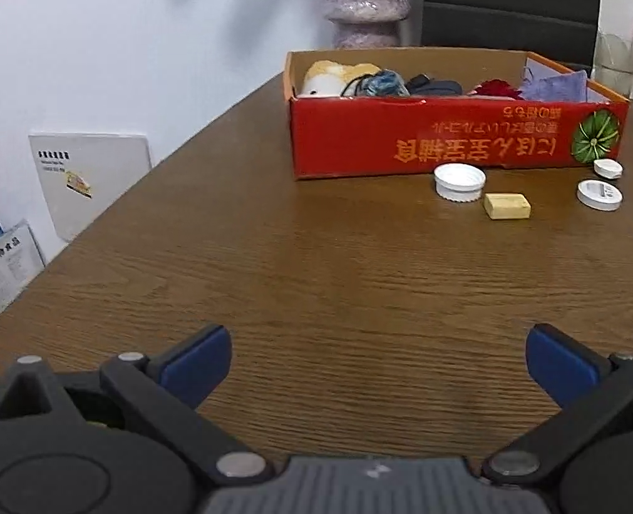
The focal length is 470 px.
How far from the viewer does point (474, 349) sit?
0.747 feet

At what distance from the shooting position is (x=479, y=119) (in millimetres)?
359

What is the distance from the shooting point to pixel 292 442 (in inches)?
7.58

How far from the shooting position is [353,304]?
26.4 centimetres

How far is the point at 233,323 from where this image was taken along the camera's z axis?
256 mm

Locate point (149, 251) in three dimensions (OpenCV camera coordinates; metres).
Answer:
(-0.119, -0.002, 0.319)

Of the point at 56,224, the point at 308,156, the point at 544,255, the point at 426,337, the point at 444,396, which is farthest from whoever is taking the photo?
the point at 56,224

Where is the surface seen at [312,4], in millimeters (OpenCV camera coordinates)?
(-17, -424, 709)

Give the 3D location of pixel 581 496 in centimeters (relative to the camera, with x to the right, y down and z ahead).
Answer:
(3.3, 3.3, 4.9)

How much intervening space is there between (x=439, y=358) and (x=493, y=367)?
0.028 m

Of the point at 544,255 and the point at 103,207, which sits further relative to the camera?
the point at 103,207

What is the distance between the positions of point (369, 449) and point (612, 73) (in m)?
0.672

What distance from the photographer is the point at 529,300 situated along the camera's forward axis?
0.253 metres

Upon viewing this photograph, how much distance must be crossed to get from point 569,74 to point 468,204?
0.253 metres

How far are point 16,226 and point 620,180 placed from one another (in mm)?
1525

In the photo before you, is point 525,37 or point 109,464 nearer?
point 109,464

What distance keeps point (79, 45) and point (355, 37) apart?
663 mm

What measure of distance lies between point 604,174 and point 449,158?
0.509 feet

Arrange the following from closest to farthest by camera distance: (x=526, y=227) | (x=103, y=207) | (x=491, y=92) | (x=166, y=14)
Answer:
(x=526, y=227) < (x=491, y=92) < (x=166, y=14) < (x=103, y=207)

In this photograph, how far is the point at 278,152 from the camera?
0.449 meters

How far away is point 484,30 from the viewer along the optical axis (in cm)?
56.0

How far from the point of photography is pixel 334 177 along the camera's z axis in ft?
1.281
